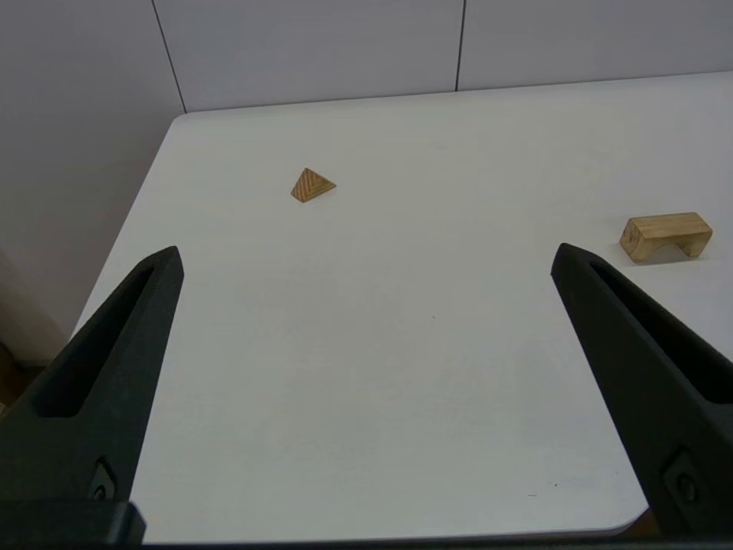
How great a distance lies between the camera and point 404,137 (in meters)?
0.635

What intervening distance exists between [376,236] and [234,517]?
288 mm

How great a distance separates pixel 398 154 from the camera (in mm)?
608

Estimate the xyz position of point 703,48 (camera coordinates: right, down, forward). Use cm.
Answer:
(47.0, -31.7, 71.5)

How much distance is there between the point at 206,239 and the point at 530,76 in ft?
1.701

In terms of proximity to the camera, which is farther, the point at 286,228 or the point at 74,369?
the point at 286,228

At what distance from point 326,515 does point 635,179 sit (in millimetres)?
483

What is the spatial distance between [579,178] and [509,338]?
256mm

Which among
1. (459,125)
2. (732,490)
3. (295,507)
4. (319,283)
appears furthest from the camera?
(459,125)

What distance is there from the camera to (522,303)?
0.428 metres

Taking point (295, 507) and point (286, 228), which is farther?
point (286, 228)

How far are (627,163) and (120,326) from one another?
0.612 meters

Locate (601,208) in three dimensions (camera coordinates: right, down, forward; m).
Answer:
(0.241, -0.069, 0.522)

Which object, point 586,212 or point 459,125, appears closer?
point 586,212

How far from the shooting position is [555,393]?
36.6cm

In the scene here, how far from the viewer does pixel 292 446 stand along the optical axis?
337 millimetres

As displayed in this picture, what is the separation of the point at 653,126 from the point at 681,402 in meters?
0.673

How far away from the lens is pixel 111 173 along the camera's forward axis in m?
0.783

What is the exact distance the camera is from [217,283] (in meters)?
0.454

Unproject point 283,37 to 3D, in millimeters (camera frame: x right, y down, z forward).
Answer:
(-112, -319, 657)

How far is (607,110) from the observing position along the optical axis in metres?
0.672

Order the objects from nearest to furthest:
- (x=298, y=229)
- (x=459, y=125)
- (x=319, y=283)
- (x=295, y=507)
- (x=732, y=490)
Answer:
(x=732, y=490) < (x=295, y=507) < (x=319, y=283) < (x=298, y=229) < (x=459, y=125)

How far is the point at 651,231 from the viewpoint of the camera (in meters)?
0.443
